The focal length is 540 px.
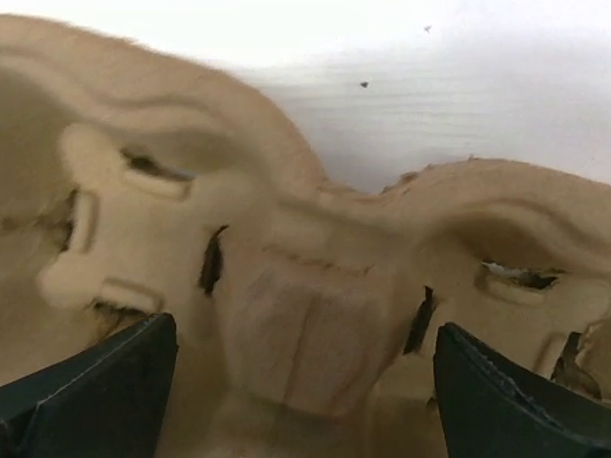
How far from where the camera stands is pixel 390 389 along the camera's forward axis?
0.143 meters

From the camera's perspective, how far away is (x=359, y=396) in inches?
5.05

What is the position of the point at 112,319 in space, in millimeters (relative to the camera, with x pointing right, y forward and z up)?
(-58, 161, -27)

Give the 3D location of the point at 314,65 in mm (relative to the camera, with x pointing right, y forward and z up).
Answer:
(3, 178, 52)

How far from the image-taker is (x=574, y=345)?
5.63 inches

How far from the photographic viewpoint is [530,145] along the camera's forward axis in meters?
0.175

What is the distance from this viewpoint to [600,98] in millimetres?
172

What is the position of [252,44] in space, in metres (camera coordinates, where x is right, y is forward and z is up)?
(-0.017, 0.179, 0.059)

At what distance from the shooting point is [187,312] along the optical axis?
0.147m

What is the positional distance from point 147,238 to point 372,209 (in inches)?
2.52

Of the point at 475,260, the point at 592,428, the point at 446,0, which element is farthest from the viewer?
the point at 446,0

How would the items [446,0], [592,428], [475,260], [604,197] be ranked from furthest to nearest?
[446,0] → [475,260] → [604,197] → [592,428]

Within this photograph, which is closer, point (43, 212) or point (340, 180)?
point (43, 212)

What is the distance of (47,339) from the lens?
0.157 meters

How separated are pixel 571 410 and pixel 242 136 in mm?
87

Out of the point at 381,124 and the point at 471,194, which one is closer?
the point at 471,194

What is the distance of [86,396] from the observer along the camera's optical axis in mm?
95

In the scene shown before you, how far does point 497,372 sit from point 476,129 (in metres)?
0.098

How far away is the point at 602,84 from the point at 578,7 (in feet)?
0.081

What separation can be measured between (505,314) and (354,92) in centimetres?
8.4

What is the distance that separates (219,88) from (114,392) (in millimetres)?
70

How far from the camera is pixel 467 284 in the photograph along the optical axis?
5.72 inches

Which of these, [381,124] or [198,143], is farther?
[381,124]
